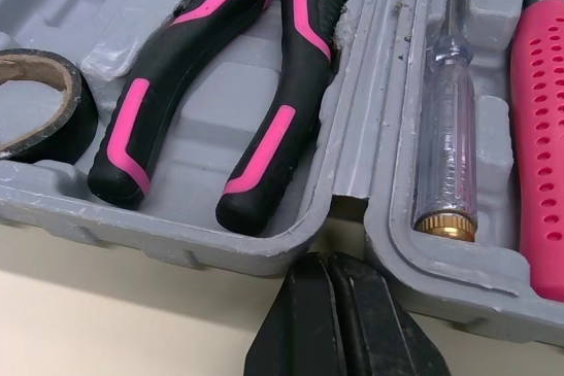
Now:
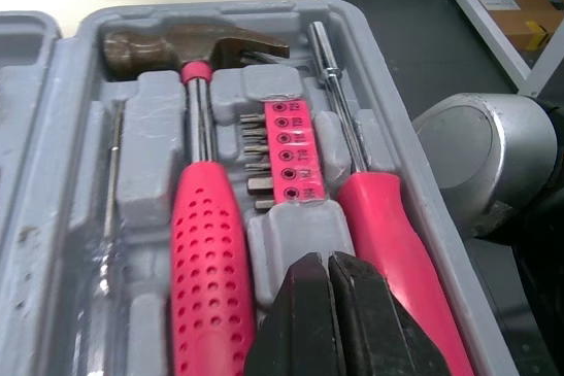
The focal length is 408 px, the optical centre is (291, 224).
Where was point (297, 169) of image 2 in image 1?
out of view
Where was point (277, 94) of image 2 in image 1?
out of view
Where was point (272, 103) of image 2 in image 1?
out of view
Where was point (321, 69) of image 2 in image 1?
out of view
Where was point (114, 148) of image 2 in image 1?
out of view
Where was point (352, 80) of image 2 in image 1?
out of view
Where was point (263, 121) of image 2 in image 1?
out of view
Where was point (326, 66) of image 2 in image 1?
out of view
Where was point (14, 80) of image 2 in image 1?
out of view
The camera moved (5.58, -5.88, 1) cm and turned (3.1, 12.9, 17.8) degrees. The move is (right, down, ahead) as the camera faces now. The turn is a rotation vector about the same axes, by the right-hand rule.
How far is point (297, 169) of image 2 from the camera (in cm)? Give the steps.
Match in image 1: out of view, so can't triangulate
Estimated depth ~ 12.9 cm
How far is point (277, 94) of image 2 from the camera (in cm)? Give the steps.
Match in image 1: out of view, so can't triangulate
Estimated depth ~ 14.7 cm
